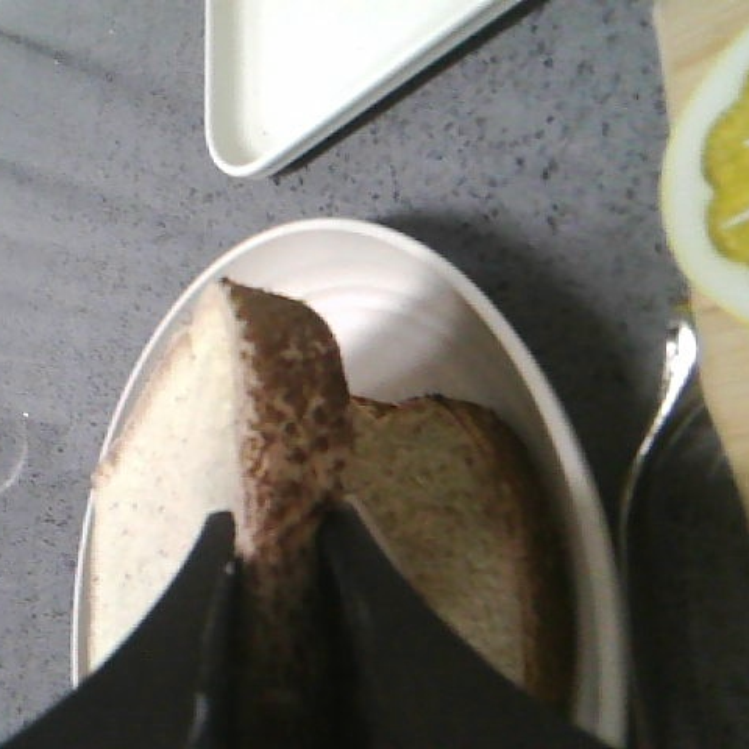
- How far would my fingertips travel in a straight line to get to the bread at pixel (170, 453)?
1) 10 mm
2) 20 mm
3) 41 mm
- 3
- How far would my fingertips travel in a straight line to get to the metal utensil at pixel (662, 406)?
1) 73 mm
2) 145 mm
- 1
